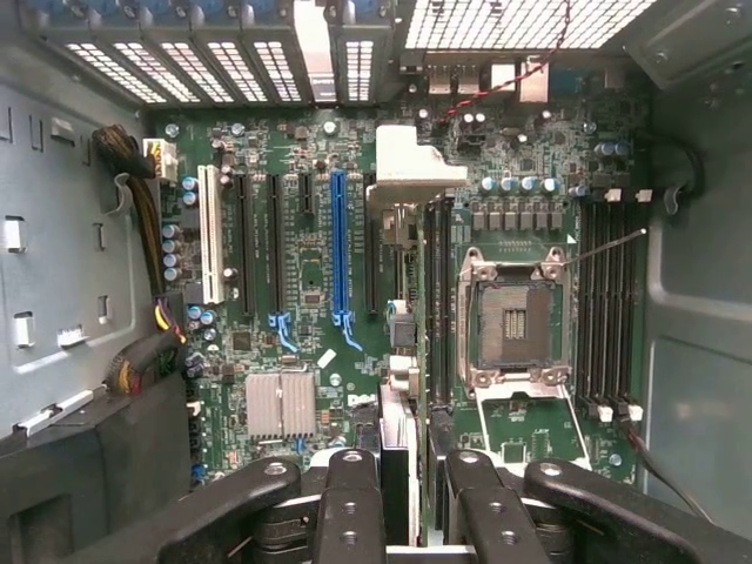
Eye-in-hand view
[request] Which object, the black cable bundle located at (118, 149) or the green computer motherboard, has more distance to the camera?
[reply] green computer motherboard
